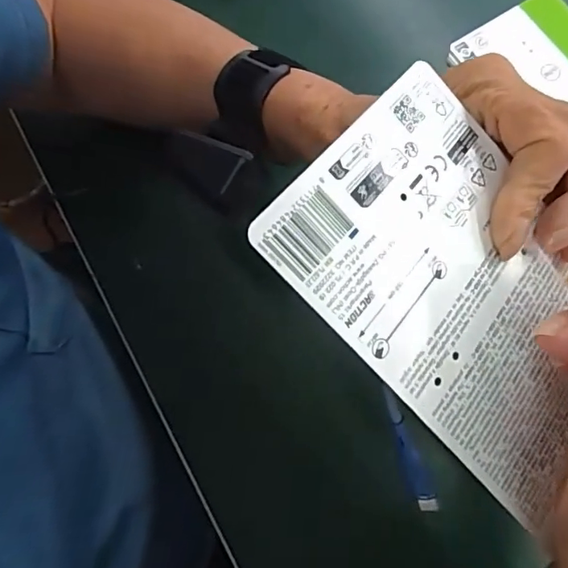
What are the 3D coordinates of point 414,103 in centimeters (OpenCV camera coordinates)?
(4.9, -6.7, 17.4)

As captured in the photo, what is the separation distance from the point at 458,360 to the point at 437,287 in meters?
0.027

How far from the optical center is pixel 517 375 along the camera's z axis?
186 mm

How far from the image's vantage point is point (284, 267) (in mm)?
158

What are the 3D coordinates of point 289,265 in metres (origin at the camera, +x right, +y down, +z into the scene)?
(0.003, -0.007, 0.158)

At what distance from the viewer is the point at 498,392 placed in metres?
0.184

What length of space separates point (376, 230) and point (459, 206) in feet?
0.123

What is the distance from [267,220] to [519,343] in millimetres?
108

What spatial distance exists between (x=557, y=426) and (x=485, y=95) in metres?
0.134

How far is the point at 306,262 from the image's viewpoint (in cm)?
15.9

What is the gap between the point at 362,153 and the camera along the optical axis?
6.50 inches

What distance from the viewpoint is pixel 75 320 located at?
352 millimetres

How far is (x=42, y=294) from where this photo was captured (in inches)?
13.65

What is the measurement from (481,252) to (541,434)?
0.075m

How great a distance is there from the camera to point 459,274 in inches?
7.00

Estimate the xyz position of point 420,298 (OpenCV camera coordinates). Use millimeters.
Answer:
(49, 5, 173)

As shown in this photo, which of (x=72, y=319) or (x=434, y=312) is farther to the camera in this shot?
(x=72, y=319)

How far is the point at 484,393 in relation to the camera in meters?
0.182

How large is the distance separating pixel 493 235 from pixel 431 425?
0.071 metres
